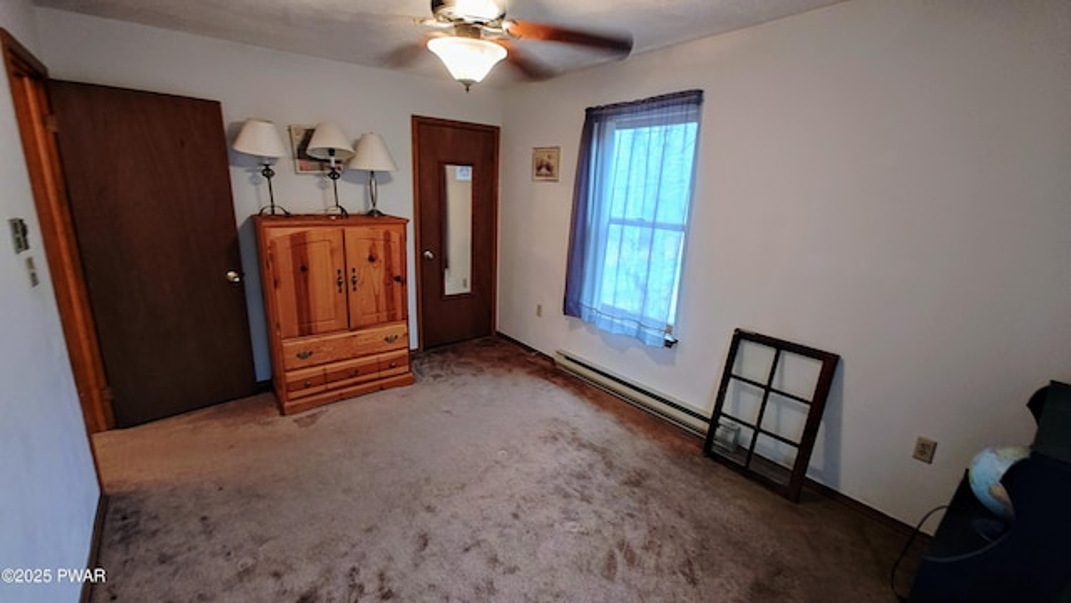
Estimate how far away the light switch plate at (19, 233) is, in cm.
146.2
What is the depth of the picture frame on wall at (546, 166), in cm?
343.6
